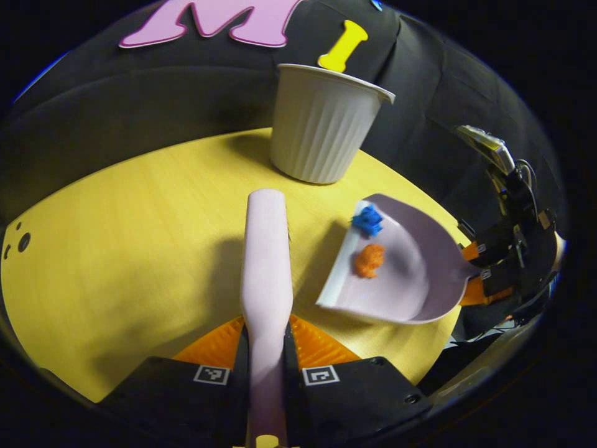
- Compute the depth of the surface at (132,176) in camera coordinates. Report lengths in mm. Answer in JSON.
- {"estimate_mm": 226}
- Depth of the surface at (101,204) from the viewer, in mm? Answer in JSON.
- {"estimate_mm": 175}
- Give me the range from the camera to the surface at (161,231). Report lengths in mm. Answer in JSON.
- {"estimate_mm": 190}
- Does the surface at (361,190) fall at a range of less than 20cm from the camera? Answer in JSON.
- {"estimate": false}
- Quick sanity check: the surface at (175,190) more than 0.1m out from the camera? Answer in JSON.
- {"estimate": true}
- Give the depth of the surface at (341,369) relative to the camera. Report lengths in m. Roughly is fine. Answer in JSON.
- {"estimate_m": 0.07}
